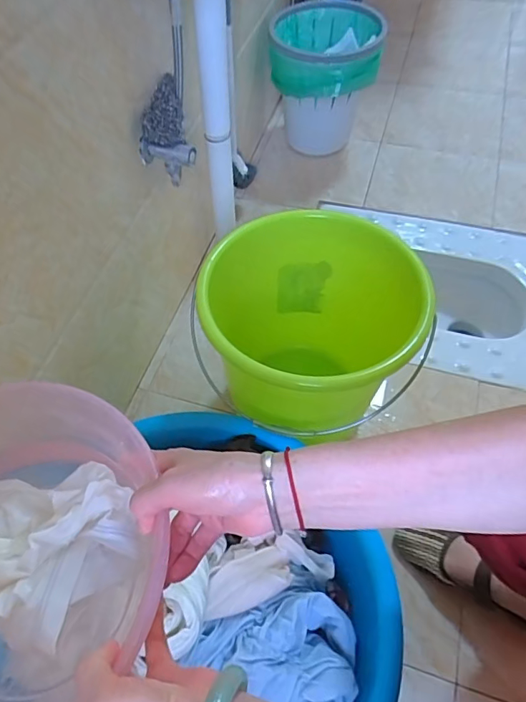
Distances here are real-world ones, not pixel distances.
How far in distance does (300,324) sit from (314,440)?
0.309 meters

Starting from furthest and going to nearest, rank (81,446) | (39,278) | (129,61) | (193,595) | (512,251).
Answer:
(512,251) > (129,61) > (39,278) > (193,595) > (81,446)

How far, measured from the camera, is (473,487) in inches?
12.02

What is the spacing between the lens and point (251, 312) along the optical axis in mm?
906

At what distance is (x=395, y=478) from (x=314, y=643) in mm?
365

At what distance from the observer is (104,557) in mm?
401

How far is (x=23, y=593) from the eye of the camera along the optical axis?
0.372 m

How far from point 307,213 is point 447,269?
525mm

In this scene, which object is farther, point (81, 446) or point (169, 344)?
point (169, 344)

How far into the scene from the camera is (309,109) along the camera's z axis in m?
1.175

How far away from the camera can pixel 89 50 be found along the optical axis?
21.96 inches

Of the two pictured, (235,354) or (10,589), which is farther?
(235,354)

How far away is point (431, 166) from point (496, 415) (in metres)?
1.099

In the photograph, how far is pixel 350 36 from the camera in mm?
1147

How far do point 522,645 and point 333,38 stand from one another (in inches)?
49.28

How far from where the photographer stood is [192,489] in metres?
0.303

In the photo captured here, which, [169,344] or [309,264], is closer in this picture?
[309,264]

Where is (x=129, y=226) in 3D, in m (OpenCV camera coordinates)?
(-0.210, -0.195, 0.749)

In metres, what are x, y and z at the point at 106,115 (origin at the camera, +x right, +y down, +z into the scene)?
(-0.201, -0.301, 0.616)

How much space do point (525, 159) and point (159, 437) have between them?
3.845 feet

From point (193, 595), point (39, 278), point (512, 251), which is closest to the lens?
point (193, 595)

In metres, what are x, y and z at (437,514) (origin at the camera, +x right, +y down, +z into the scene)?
(0.110, 0.104, 0.309)

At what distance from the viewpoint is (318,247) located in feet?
2.556
